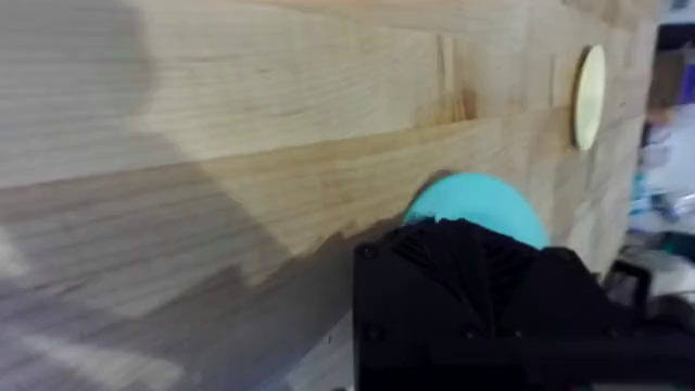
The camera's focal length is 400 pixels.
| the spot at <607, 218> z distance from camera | 0.721 m |
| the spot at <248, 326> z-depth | 0.136 m |
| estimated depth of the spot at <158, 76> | 0.104 m |
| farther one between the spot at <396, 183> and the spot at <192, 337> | the spot at <396, 183> |
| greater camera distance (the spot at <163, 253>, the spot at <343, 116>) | the spot at <343, 116> |
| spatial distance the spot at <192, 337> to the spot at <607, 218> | 0.798 m |
